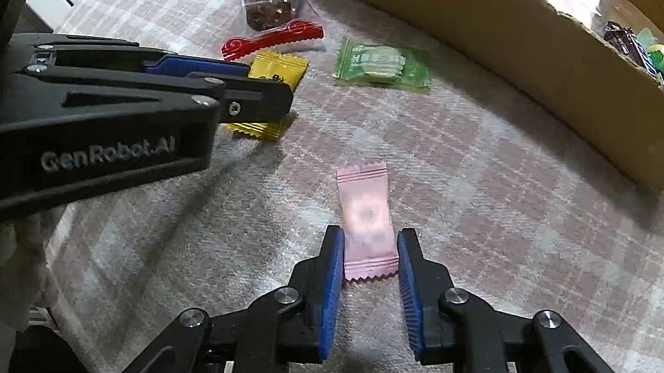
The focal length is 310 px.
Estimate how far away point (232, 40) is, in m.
0.15
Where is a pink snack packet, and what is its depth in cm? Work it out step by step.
Position in the image: (371, 254)
Edges: (360, 167), (372, 277)
Size in pixels = sqrt((372 - 360)**2 + (277 - 167)**2) = 111 px
True size ~ 4.8 cm
Distance from the camera = focal length * true size / size in pixels = 310 * 4.8 / 111 = 13.4 cm
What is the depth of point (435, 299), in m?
0.08
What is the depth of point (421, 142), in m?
0.14
